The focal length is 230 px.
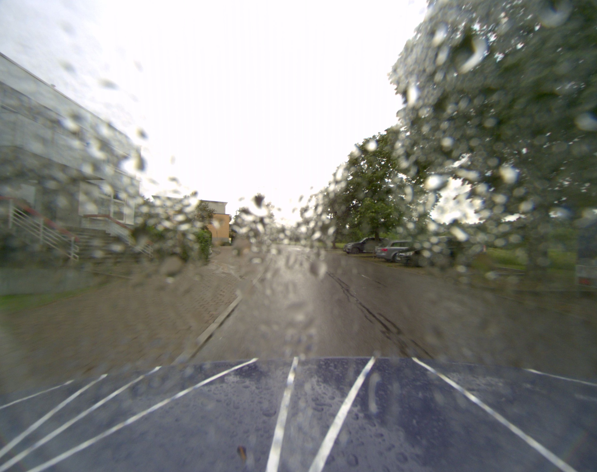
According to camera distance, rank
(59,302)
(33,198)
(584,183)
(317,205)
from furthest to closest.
(317,205)
(33,198)
(59,302)
(584,183)

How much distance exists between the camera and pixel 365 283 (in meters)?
8.58

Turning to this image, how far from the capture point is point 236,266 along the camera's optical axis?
13.8m

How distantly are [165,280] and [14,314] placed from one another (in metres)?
3.93

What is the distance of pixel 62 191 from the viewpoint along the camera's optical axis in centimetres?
1271

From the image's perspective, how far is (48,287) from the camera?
7955 mm

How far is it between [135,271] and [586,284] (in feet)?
46.8

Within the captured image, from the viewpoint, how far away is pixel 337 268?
13.0 metres

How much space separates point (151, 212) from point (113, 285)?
3052 centimetres

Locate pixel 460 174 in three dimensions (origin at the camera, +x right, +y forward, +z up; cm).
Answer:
(511, 733, 192)

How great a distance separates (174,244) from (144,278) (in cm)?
383

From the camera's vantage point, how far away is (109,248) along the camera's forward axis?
10986 millimetres

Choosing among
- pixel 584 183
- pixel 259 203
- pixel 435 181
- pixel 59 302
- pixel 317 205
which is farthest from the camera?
pixel 317 205

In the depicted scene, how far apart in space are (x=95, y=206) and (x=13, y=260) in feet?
15.7

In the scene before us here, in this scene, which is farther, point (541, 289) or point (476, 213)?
point (476, 213)

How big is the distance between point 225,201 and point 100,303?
5170 centimetres

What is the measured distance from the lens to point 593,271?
5.22 m

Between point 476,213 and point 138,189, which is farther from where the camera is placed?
point 138,189

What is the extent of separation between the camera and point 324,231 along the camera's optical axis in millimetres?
36426

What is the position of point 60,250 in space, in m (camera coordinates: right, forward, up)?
(-8.95, 8.60, -0.54)

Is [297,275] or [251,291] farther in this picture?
[297,275]

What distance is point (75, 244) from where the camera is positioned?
8.29 metres

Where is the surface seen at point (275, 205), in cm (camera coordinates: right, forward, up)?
(-336, 3423, 445)
